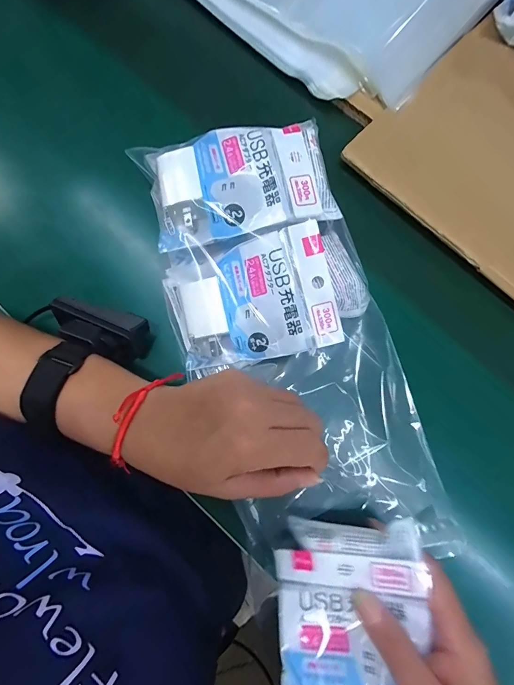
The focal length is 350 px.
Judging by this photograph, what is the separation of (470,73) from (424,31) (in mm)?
61

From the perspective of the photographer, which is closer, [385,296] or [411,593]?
[411,593]

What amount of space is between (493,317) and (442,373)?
0.222 ft

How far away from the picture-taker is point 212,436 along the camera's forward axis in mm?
195

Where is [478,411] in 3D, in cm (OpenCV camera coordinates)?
(21.7, 6.7, 34.0)

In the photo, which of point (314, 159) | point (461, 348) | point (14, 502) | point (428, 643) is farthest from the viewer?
point (461, 348)

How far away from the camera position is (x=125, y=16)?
471 mm

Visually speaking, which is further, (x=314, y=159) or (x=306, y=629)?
(x=314, y=159)

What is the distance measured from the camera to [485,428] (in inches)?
13.35

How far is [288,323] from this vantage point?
27.6 cm

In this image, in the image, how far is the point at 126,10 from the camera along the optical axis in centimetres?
46.1

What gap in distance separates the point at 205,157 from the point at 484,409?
0.343 m

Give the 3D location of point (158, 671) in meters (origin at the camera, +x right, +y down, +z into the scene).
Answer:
(-0.057, 0.191, 0.200)

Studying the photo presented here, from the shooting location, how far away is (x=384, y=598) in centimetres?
22.8

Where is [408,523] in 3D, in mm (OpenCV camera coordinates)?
(107, 128, 246)

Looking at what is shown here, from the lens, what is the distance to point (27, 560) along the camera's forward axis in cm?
18.8

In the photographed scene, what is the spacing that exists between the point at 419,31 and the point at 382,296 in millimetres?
252

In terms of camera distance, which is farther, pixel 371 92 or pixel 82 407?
pixel 371 92

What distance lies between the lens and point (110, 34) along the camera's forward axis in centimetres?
49.6

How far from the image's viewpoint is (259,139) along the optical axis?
0.903 feet

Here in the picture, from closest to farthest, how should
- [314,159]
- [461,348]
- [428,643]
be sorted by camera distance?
1. [428,643]
2. [314,159]
3. [461,348]

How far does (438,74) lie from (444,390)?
310 millimetres

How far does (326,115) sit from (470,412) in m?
0.336
